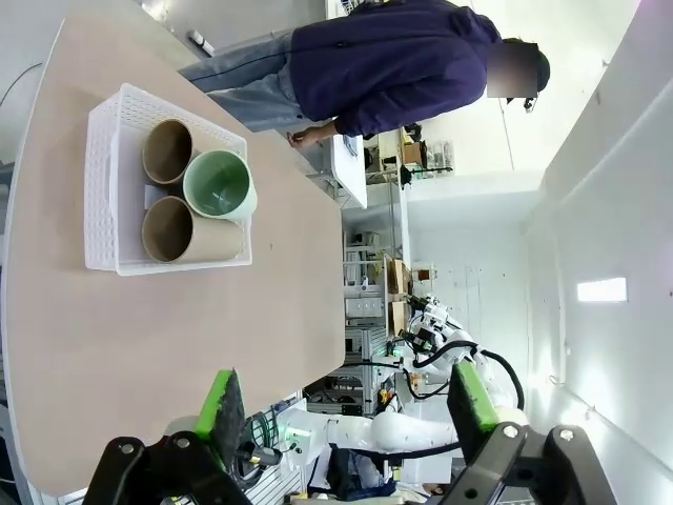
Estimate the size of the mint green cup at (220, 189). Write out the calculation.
True span ≈ 9.1 cm
Edges: (220, 149), (220, 219)
Apparent span = 219 - 149 = 70 px
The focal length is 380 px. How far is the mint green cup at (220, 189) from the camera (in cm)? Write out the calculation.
Distance = focal length * true span / apparent span = 380 * 9.1 / 70 = 49.4 cm
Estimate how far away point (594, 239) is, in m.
2.946
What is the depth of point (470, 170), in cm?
451.7
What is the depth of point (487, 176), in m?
4.453
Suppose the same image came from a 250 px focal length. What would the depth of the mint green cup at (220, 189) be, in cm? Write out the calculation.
Distance = focal length * true span / apparent span = 250 * 9.1 / 70 = 32.5 cm
